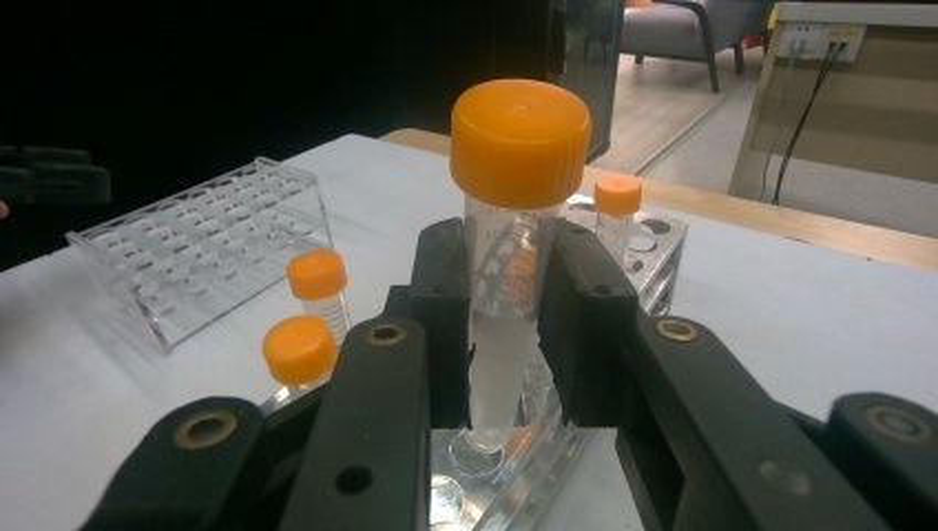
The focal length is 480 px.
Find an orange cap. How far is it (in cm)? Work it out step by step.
Pixel: (301, 350)
Endpoints: (269, 361), (331, 338)
Size in pixels = sqrt((331 - 269)^2 + (361 - 338)^2) = 66 px
Actual size: about 1.9 cm
Depth = focal length * actual size / size in pixels = 480 * 1.9 / 66 = 13.8 cm
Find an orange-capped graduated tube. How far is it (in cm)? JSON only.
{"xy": [616, 193], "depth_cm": 21.5}
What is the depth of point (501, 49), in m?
1.442
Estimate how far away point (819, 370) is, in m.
0.288
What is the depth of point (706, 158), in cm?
224.6
